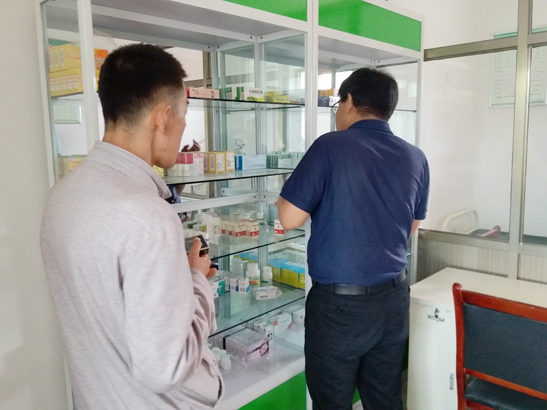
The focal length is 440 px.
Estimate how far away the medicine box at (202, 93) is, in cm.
142.1
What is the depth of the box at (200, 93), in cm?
142.1
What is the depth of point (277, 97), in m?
1.680
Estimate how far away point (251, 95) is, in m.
1.565
